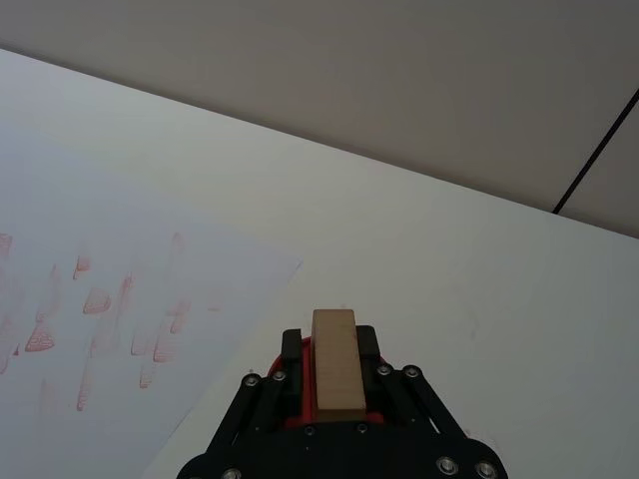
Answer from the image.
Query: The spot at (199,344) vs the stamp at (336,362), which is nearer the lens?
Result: The stamp at (336,362).
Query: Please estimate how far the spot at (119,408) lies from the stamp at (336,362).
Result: 12.9cm.
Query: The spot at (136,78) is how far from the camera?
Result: 39.6cm.
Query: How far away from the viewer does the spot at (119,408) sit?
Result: 19.9cm.
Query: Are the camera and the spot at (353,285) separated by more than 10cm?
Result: Yes.
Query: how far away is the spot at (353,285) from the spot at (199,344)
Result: 10.8cm.
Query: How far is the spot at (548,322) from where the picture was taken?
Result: 27.6cm.
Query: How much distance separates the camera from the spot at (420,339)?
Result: 25.3cm.
